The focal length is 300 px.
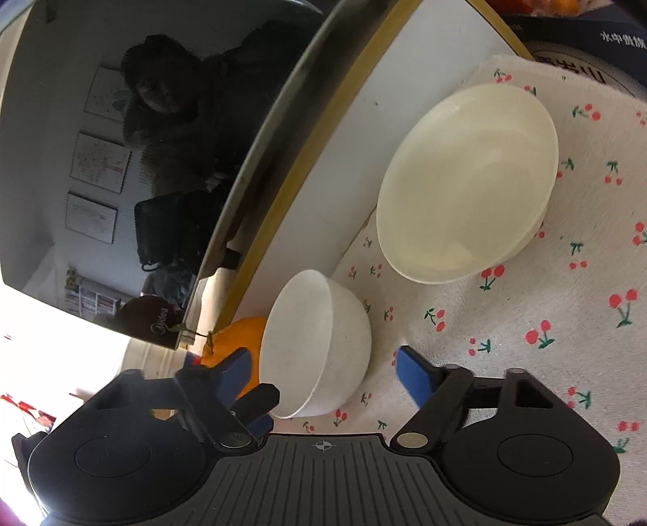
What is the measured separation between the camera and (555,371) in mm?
95

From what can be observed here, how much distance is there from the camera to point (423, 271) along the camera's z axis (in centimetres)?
13.3

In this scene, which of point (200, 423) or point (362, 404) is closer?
point (200, 423)

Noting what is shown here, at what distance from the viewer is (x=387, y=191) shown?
16.8 centimetres

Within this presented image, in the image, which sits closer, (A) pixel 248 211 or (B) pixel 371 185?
(B) pixel 371 185

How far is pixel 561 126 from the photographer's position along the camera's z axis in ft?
0.359

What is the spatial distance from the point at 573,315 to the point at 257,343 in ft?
0.786

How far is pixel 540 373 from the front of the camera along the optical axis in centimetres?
10.1

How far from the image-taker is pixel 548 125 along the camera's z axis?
9.2 centimetres

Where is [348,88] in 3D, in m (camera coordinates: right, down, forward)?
(0.019, -0.151, 0.206)

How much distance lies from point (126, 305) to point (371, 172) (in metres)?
0.258

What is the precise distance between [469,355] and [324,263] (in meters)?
0.185

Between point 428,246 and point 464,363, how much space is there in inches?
2.50

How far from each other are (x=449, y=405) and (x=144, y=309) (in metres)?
0.270

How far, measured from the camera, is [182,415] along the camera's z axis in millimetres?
65

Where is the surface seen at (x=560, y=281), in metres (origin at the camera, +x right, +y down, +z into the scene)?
(0.105, 0.001, 0.104)

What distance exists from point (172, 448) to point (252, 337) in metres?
0.220

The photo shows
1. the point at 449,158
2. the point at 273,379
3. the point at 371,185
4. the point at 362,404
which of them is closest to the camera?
the point at 449,158

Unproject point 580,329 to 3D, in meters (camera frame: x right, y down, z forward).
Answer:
(0.106, 0.021, 0.091)

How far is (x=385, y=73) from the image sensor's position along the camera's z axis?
7.87 inches

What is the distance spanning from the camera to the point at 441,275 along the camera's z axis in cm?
12.4

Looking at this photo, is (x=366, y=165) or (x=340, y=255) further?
(x=340, y=255)

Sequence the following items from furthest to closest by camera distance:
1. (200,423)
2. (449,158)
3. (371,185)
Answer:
(371,185)
(449,158)
(200,423)
